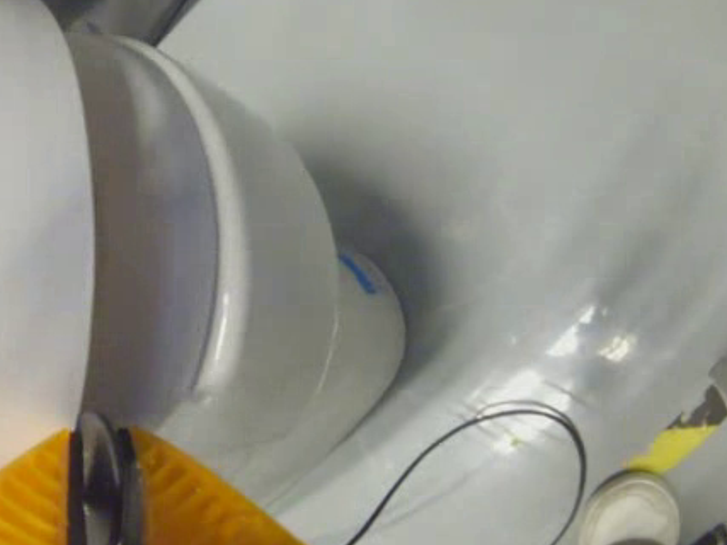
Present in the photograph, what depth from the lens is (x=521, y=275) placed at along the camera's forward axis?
0.514m

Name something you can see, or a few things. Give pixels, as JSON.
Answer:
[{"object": "toilet bowl", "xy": [252, 280]}]

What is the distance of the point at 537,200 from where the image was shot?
1.693 feet

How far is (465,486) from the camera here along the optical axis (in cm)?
49.4

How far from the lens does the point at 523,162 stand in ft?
1.724

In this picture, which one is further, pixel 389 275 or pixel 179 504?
pixel 389 275

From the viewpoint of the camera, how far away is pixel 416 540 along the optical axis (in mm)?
497

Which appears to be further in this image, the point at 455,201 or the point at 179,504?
the point at 455,201

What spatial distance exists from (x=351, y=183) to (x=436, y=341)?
0.218 meters

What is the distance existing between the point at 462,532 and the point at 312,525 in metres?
0.170

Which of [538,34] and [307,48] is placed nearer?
[538,34]

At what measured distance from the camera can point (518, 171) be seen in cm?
52.7

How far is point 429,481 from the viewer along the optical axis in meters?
0.509

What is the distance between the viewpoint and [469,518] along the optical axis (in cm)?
48.3

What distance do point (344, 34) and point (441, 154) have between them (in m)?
0.232

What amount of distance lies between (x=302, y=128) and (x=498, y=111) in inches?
9.74

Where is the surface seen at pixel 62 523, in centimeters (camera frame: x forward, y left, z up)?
(8.4, 5.0, -5.8)

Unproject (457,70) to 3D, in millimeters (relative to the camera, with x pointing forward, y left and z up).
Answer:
(568, -123, 239)
